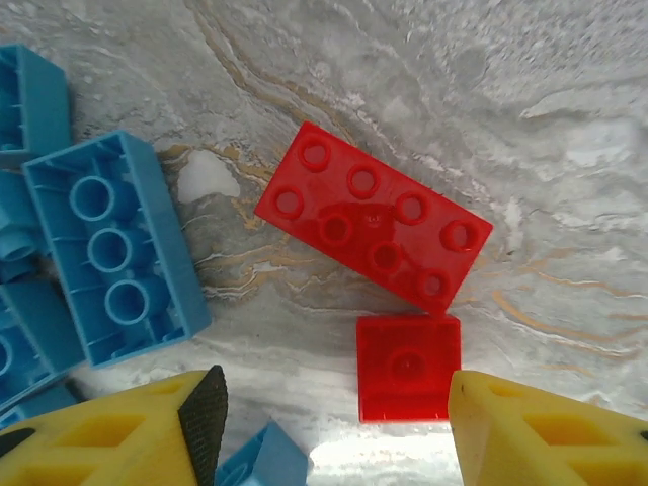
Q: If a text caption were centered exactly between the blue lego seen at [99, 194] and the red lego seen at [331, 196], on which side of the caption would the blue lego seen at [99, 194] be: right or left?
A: left
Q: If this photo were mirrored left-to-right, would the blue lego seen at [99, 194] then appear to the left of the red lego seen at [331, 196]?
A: no
